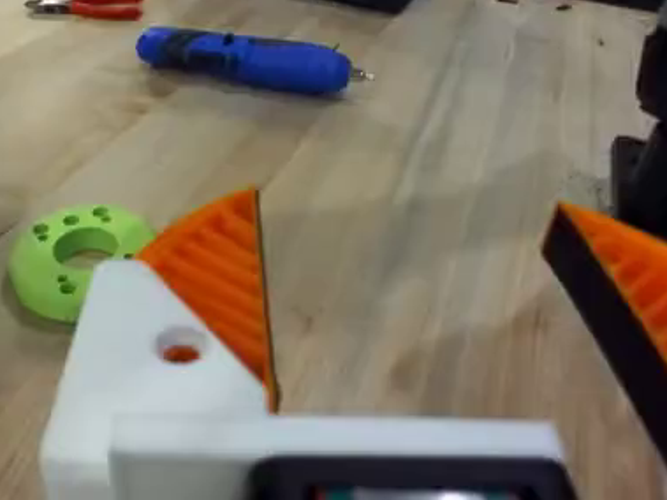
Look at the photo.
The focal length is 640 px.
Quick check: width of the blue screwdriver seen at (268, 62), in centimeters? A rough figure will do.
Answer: 4 cm.
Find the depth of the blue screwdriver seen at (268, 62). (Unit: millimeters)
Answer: 587 mm.
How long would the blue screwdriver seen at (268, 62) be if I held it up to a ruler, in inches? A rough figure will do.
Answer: 9 in.
